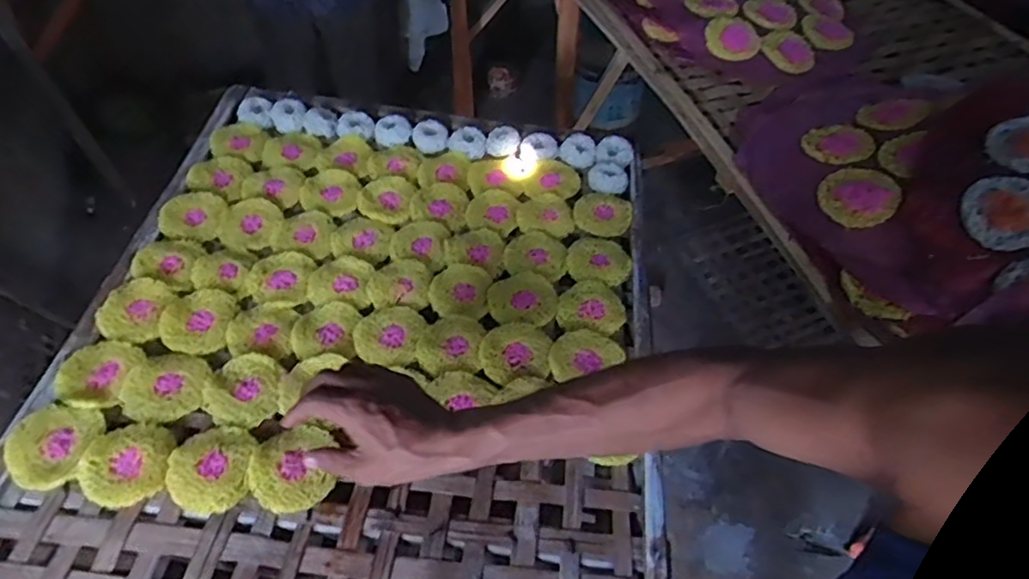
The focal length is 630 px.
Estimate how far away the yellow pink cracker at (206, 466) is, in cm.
57.5
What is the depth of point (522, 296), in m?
0.714
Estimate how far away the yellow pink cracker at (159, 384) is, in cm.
62.6
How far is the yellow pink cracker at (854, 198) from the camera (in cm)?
66.4
